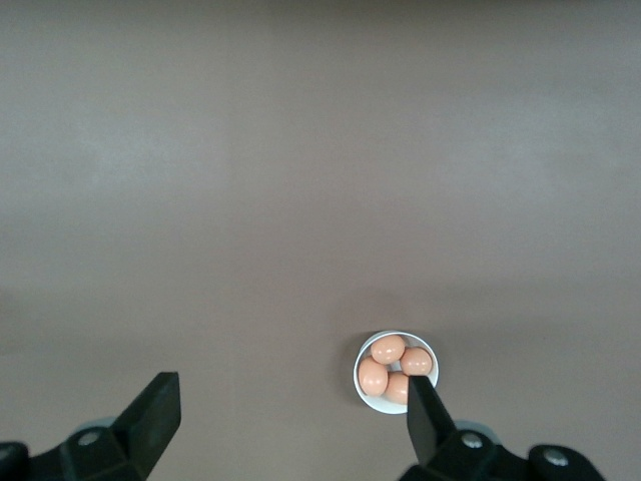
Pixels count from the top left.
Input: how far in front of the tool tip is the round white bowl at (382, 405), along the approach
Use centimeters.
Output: approx. 35.1 cm
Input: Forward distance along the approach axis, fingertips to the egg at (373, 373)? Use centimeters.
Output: approx. 35.1 cm
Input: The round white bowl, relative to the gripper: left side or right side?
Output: right
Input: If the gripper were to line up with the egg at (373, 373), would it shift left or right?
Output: right
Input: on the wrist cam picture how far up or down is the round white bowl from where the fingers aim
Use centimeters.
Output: down by 20.9 cm
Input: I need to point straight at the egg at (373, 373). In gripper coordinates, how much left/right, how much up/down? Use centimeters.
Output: right by 8.3 cm / down by 16.2 cm
